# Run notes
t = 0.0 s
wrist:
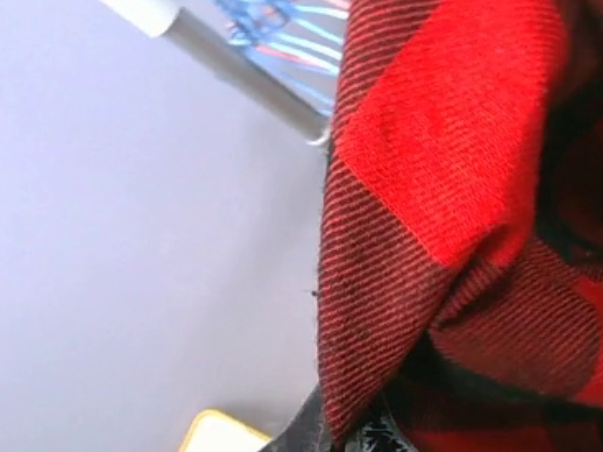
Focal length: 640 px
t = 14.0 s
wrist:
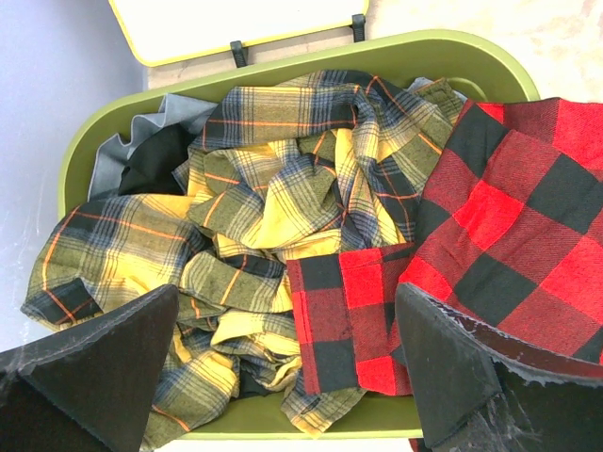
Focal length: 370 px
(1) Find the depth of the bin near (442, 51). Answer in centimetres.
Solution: 26.3 cm
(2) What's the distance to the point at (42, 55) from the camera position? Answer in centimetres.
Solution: 39.5 cm
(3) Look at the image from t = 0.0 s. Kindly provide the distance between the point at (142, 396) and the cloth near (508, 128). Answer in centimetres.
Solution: 67.9 cm
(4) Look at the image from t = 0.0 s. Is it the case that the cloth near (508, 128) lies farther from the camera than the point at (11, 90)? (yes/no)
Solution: no
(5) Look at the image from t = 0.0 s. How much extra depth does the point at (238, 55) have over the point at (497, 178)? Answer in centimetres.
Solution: 30.4 cm
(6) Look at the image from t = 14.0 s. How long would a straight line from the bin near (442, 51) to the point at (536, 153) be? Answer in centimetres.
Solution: 10.1 cm
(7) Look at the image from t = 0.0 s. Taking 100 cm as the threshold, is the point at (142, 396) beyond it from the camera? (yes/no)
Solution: no
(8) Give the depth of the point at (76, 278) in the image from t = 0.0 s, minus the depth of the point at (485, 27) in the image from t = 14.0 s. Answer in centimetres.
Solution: 24.6 cm
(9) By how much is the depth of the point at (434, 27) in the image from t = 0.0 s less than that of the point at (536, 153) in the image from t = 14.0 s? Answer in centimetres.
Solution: 11.7 cm
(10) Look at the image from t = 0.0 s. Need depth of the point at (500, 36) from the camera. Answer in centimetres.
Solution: 10.9 cm
